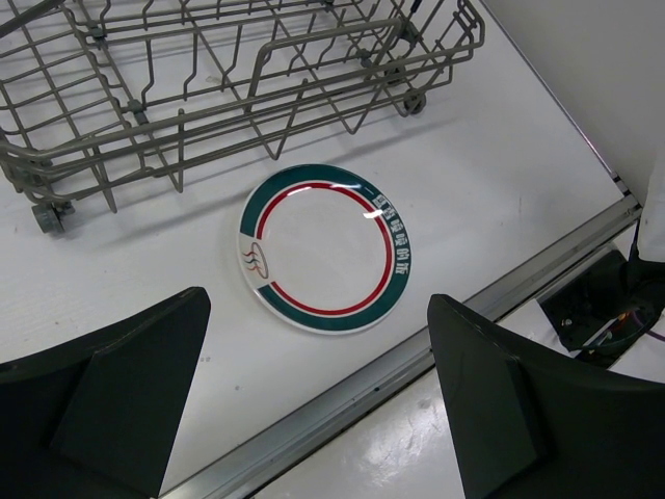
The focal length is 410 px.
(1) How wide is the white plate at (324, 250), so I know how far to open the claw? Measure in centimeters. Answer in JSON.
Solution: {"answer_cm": 19.7}
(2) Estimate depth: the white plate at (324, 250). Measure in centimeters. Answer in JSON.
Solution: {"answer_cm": 45.8}
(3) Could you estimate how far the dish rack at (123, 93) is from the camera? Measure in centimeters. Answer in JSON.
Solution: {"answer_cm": 44.1}
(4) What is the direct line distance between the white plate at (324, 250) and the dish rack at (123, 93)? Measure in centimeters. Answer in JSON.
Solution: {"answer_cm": 27.9}
